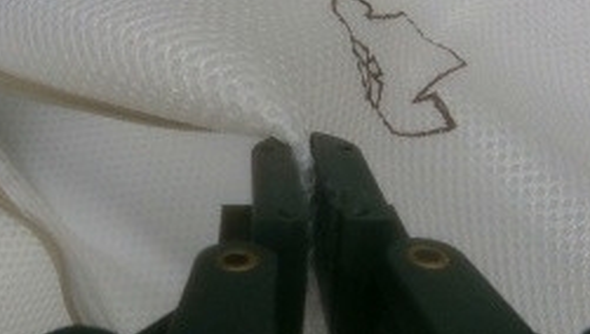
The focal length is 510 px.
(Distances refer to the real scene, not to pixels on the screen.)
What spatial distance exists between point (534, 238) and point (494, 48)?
93mm

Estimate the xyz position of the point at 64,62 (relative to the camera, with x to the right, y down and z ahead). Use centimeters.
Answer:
(-6.2, -2.8, 13.2)

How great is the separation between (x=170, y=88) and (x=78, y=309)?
0.091 meters

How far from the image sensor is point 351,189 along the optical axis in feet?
0.296

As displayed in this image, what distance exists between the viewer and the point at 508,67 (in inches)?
9.07

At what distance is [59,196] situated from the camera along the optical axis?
172 mm

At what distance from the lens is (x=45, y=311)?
0.167 meters

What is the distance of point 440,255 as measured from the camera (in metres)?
0.077

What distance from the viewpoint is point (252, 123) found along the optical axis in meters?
0.122

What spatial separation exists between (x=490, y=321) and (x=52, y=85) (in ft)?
0.411

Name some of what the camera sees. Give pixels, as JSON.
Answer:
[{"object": "brown outline logo", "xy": [396, 76]}, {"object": "cream mesh bag", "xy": [520, 12]}]

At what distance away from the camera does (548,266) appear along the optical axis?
0.179 m

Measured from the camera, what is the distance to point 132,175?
166 millimetres

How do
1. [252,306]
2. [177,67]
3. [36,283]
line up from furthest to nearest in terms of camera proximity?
[36,283] → [177,67] → [252,306]

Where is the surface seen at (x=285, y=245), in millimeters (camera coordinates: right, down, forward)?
(-2, 12, 82)

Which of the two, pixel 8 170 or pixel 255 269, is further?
pixel 8 170

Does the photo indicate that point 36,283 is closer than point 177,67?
No

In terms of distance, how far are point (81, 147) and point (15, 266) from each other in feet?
0.154
